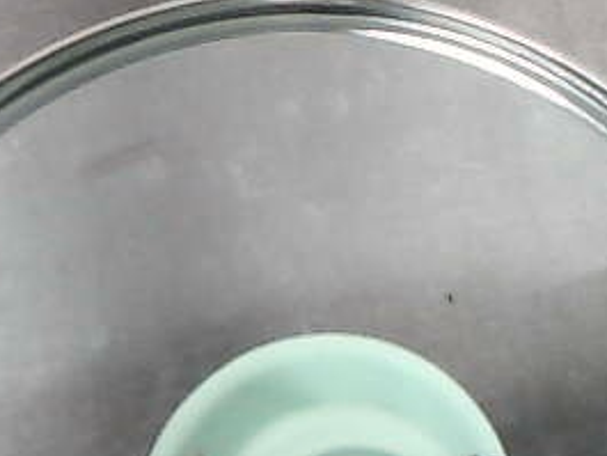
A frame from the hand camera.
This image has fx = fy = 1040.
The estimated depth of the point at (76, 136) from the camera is 36.3 cm.
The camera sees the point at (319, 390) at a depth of 11.8 cm.
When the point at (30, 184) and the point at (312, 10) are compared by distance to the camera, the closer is the point at (312, 10).
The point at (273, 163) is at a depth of 36.7 cm.
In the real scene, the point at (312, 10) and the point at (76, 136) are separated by 21.8 cm, point to point.
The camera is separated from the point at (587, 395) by 35.7 cm.
